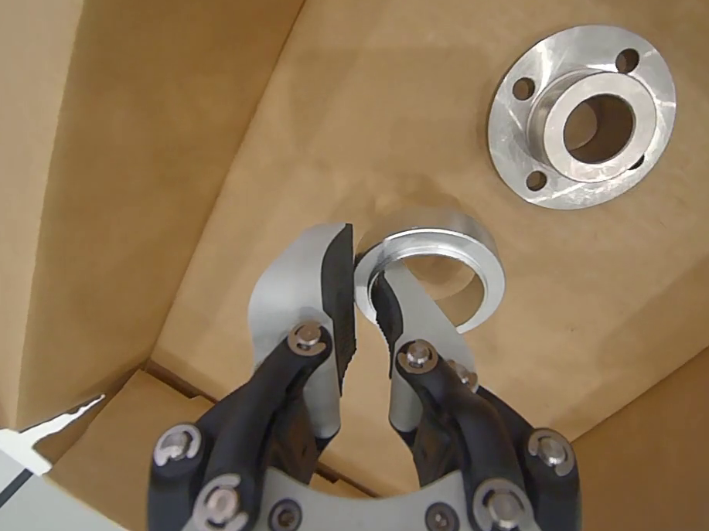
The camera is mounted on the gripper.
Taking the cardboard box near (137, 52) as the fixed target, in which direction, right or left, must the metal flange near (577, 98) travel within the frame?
left

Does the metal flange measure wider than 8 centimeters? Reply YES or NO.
NO

